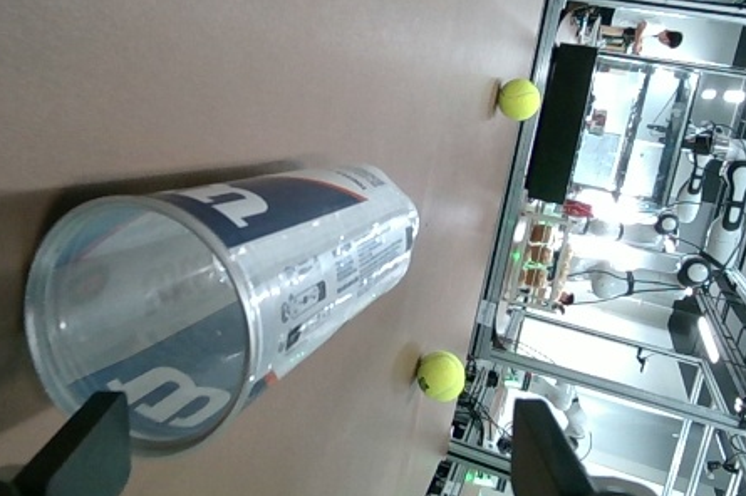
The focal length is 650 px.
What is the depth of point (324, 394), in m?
0.504
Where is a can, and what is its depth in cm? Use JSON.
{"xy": [180, 299], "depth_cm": 26.8}
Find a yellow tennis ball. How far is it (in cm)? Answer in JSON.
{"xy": [441, 372], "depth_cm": 88.4}
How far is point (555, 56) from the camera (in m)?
1.939
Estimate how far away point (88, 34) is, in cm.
19.3
